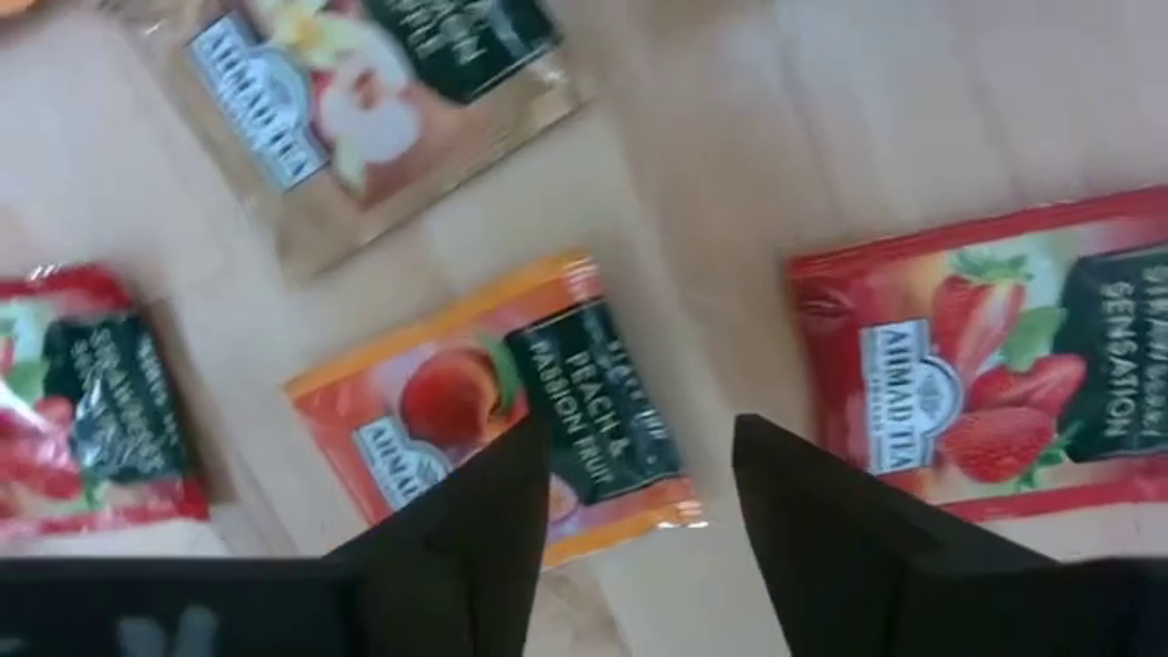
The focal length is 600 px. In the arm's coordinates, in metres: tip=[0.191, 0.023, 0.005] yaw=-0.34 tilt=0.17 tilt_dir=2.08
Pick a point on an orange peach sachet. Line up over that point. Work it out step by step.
Orange peach sachet: at (588, 406)
Where the gripper would land: (647, 401)
Gap right in the image ≈ -0.012 m
Gap up in the image ≈ -0.001 m
Image right, in the arm's axes = (cos(yaw), sin(yaw)) = (cos(-0.34), sin(-0.34)) = (0.943, -0.333)
Image up, in the arm's axes = (-sin(yaw), cos(yaw)) = (0.333, 0.943)
Move = gap right × image right + gap up × image up = -0.012 × (0.943, -0.333) + (-0.001) × (0.333, 0.943) = (-0.012, 0.003) m
New position = tip + move = (0.191, 0.023) + (-0.012, 0.003) = (0.179, 0.026) m
Length of the move = √((-0.012)² + 0.003²) = 0.012 m
Already lined up (within 0.02 m)? 0.012 < 0.02, so yes
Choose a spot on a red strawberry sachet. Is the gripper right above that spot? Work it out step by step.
Red strawberry sachet: at (988, 395)
Where the gripper would land: (647, 401)
Gap right in the image ≈ 0.066 m
Gap up in the image ≈ 0.005 m
Image right, in the arm's axes = (cos(yaw), sin(yaw)) = (cos(-0.34), sin(-0.34)) = (0.943, -0.333)
Image up, in the arm's axes = (-sin(yaw), cos(yaw)) = (0.333, 0.943)
Move = gap right × image right + gap up × image up = 0.066 × (0.943, -0.333) + 0.005 × (0.333, 0.943) = (0.064, -0.017) m
New position = tip + move = (0.191, 0.023) + (0.064, -0.017) = (0.255, 0.006) m
Length of the move = √(0.064² + (-0.017)²) = 0.066 m
Lined up (within 0.02 m)? 0.066 ≥ 0.02, so no
